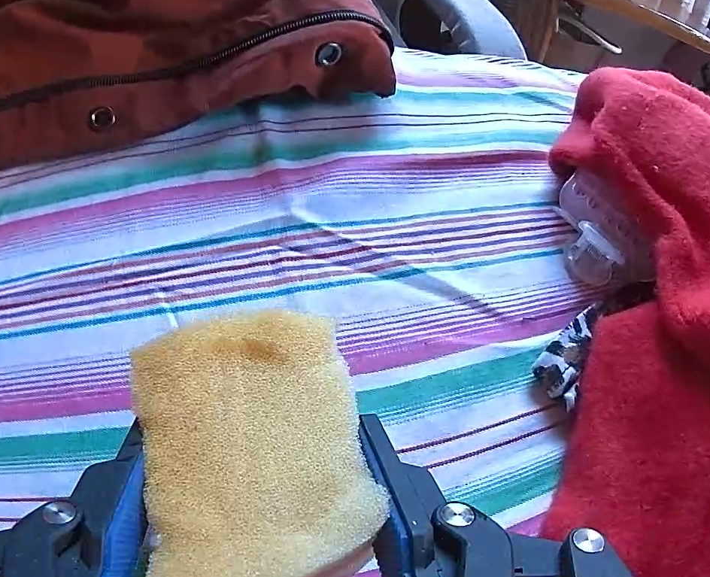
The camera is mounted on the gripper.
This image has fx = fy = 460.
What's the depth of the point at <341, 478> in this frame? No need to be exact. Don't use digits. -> Nine centimetres
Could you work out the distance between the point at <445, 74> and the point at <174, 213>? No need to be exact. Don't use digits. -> Twenty-one centimetres
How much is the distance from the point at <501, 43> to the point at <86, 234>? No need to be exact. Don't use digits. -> Forty centimetres
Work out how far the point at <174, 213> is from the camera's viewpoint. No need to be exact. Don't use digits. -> Twenty centimetres
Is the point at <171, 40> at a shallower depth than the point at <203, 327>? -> No
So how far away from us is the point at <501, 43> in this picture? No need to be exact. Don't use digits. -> Thirty-nine centimetres
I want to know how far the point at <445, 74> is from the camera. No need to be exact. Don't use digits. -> Twenty-nine centimetres
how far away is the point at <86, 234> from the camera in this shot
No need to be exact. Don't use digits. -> Nineteen centimetres
